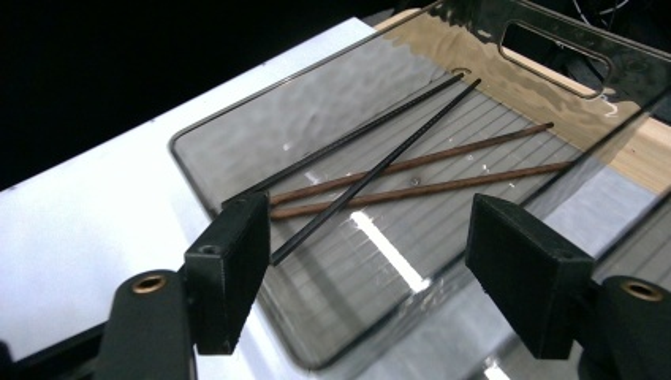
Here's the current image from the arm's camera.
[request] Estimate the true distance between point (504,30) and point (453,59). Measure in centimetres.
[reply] 5.2 cm
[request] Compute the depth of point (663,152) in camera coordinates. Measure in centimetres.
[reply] 24.2 cm
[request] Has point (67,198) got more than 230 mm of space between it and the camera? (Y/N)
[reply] Y
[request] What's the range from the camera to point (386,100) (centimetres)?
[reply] 29.4 cm
